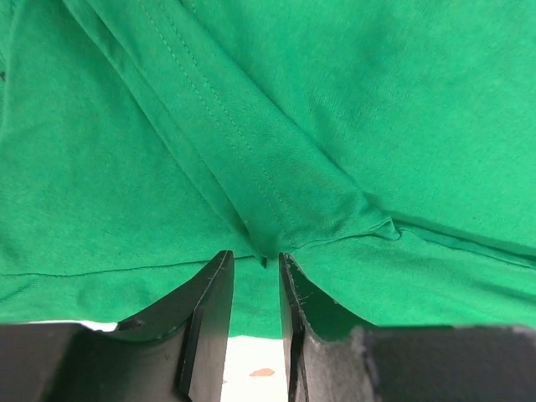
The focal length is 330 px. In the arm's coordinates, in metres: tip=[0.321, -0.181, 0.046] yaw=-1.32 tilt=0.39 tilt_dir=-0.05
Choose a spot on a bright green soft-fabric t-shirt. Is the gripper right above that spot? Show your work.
Bright green soft-fabric t-shirt: at (353, 136)
Going straight down, the gripper lands at: (251, 231)
Gap right in the picture ≈ 0.049 m
Gap up in the picture ≈ 0.047 m
Picture right, in the arm's axes = (cos(yaw), sin(yaw)) = (cos(-1.32), sin(-1.32)) = (0.248, -0.969)
Picture up, in the arm's axes = (-sin(yaw), cos(yaw)) = (0.969, 0.248)
Move = gap right · picture right + gap up · picture up = 0.049 · (0.248, -0.969) + 0.047 · (0.969, 0.248) = (0.058, -0.036) m
Target = tip + move = (0.321, -0.181) + (0.058, -0.036) = (0.379, -0.217) m
Distance to move = √(0.058² + (-0.036)²) = 0.068 m
Lined up (within 0.02 m)? 0.068 ≥ 0.02, so no
